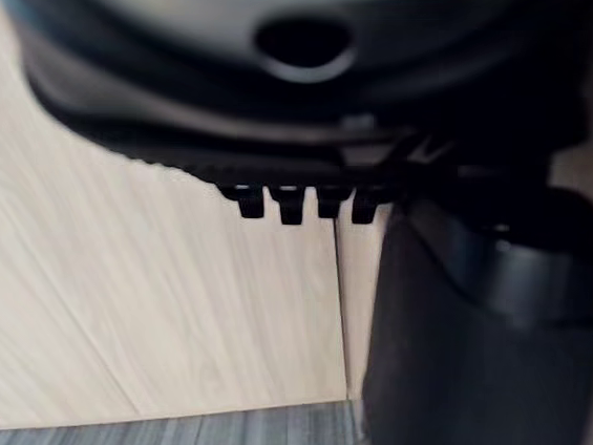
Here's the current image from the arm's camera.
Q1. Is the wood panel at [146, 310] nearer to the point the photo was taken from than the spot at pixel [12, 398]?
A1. Yep.

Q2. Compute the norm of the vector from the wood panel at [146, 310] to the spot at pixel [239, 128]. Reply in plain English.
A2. The distance is about 49.0 cm.

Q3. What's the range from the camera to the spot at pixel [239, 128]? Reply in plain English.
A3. 4.8 cm or so.

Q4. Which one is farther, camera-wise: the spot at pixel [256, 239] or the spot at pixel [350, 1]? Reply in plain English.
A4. Farther: the spot at pixel [256, 239]

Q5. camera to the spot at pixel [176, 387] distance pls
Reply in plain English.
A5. Approximately 57.5 cm.

